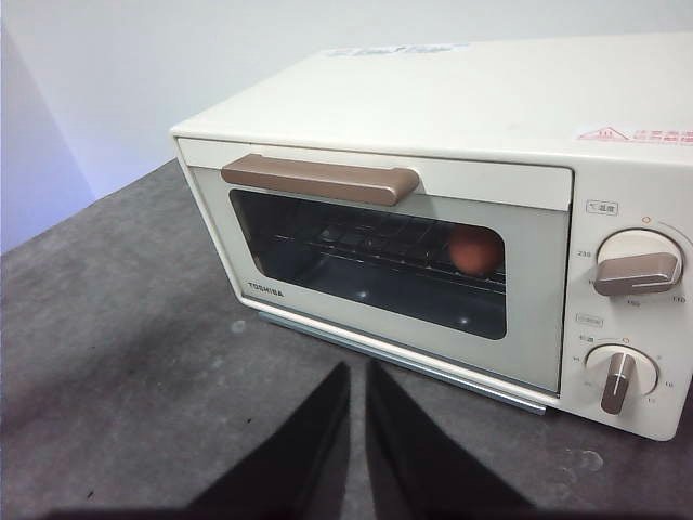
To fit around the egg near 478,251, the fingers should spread 33 mm.
